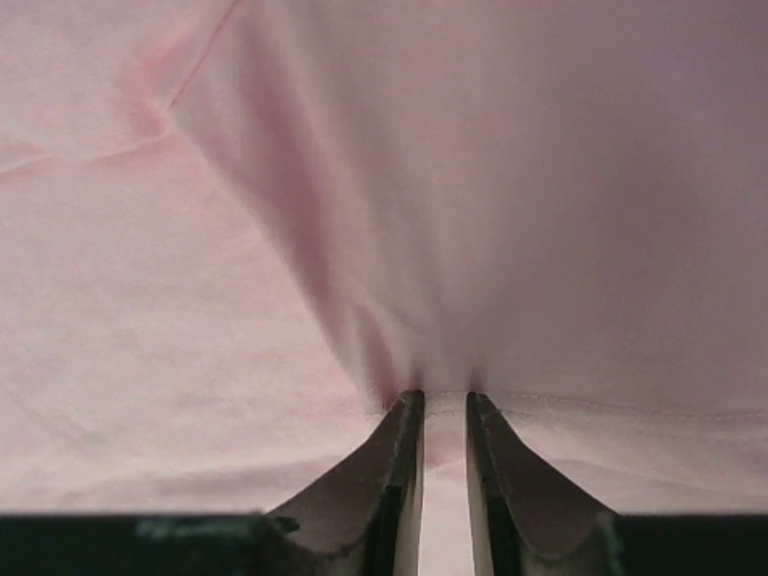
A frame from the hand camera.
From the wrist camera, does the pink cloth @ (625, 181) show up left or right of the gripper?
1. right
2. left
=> 1
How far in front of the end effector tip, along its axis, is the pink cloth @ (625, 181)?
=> 1.1cm
